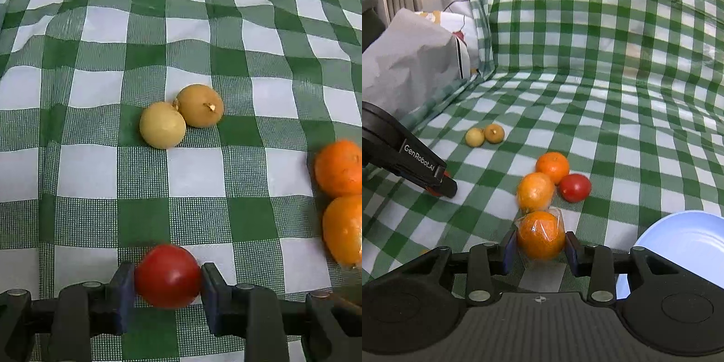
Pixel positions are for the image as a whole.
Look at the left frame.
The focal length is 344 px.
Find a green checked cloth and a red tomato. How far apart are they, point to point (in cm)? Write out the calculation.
Green checked cloth: pixel (179, 19), depth ≈ 24.0 cm
Red tomato: pixel (168, 275), depth ≈ 13.9 cm
Difference in the image plane ≈ 16.5 cm
Depth difference = 24.0 - 13.9 = 10.1 cm
Total distance = √(difference in the image plane² + depth difference²) = √(16.5² + 10.1²) = 19.3 cm
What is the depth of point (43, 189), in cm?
17.6
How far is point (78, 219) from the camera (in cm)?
17.3
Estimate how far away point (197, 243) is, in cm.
17.9
